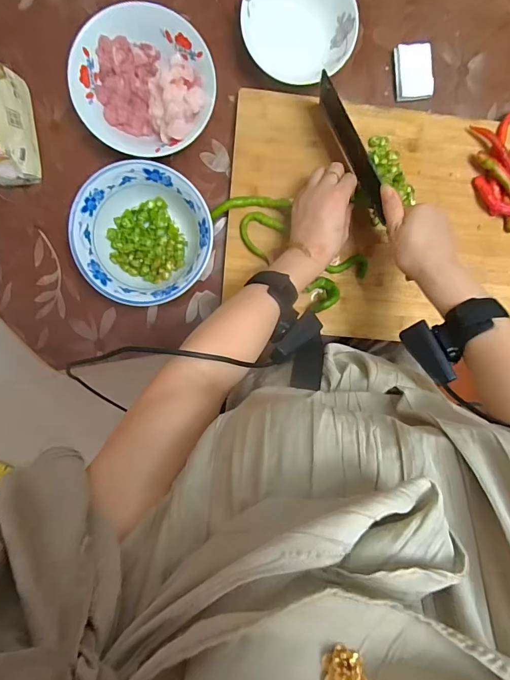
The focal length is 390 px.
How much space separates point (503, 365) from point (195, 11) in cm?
59.3

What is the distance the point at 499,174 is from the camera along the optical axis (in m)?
0.527

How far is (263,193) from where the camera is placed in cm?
55.8

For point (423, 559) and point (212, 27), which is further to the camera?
point (212, 27)

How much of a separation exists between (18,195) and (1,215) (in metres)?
0.038

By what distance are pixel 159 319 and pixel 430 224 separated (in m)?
0.387

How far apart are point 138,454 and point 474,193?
1.873 ft

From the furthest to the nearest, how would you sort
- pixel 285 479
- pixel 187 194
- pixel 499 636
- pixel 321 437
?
pixel 187 194, pixel 321 437, pixel 285 479, pixel 499 636

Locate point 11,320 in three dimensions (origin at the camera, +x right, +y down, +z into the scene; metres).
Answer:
(-0.366, -0.029, 0.598)

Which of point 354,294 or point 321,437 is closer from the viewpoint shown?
point 321,437

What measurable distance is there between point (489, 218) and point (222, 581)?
61.4cm

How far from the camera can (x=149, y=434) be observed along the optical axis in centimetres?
27.4

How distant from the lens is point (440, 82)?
0.558 m

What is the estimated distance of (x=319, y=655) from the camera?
12.6 centimetres

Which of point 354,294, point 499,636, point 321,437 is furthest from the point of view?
point 354,294

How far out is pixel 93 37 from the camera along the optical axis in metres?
0.494

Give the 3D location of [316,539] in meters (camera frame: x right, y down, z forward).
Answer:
(0.022, 0.072, 0.138)

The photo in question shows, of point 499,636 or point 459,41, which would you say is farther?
point 459,41

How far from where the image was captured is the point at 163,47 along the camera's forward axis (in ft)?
1.688

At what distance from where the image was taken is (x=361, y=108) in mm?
540

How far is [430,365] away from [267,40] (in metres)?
0.464

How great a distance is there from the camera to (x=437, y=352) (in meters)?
0.405

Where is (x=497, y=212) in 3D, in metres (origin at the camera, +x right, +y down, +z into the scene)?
(0.343, -0.179, 0.549)
